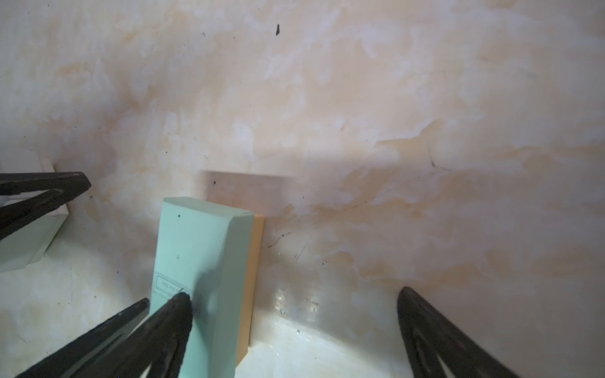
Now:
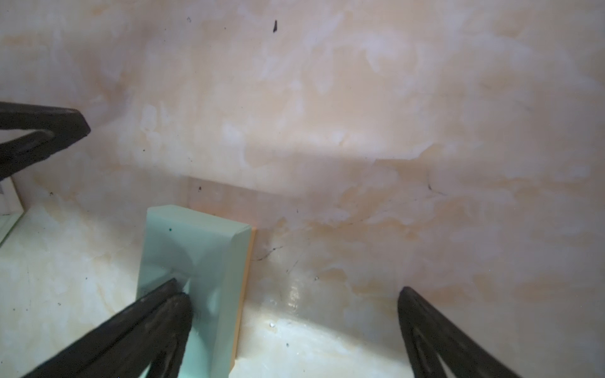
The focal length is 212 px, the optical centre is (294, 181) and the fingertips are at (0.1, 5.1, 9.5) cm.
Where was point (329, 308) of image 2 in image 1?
[337, 293]
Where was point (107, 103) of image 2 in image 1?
[136, 114]
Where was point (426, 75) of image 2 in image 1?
[422, 55]
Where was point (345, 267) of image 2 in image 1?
[352, 250]
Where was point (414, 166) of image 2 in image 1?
[415, 144]
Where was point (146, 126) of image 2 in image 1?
[168, 131]
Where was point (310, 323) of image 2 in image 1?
[319, 309]
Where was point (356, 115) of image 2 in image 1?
[355, 100]
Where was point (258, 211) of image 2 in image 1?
[267, 200]
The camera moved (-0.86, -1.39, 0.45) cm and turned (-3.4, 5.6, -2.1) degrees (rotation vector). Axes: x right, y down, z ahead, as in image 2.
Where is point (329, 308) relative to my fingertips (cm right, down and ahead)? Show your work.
In image 1: (337, 293)
Lens distortion: small
With the camera's turn undone = (337, 293) rotated by (3.4, -5.6, 2.1) degrees = (311, 277)
Parallax in y = 277 - 308 = -31 px
Pixels from centre = 277 - 181 = 96 px
Depth = (focal length * move down - pixels from centre * move ahead) / parallax = (212 * (-1.39) - 96 * 0.45) / (-31) = (-294.68 - 43.2) / (-31) = -337.88 / (-31) = 10.9 cm
Right of the camera ~ 1.8 cm
Down from the camera ~ 6.1 cm
Offset = (right, down, depth) - fingertips = (1.8, 6.1, 10.9) - (0.1, 5.1, 9.5) = (1.7, 1.0, 1.4) cm
Would the fingertips close on that exact spot? maybe
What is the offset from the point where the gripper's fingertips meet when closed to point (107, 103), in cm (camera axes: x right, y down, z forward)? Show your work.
In image 1: (136, 114)
Lens distortion: small
With the camera's turn undone = (136, 114) rotated by (3.4, -5.6, 2.1) degrees = (100, 87)
Parallax in y = 87 - 103 = -16 px
Pixels from centre = 87 - 181 = -94 px
Depth = (focal length * move down - pixels from centre * move ahead) / parallax = (212 * (-1.39) - (-94) * 0.45) / (-16) = (-294.68 - (-42.3)) / (-16) = -252.38 / (-16) = 15.8 cm
Right of the camera ~ -14.0 cm
Down from the camera ~ -5.4 cm
Offset = (right, down, depth) - fingertips = (-14.0, -5.4, 15.8) - (0.1, 5.1, 9.5) = (-14.1, -10.5, 6.3) cm
Would the fingertips close on that exact spot? no
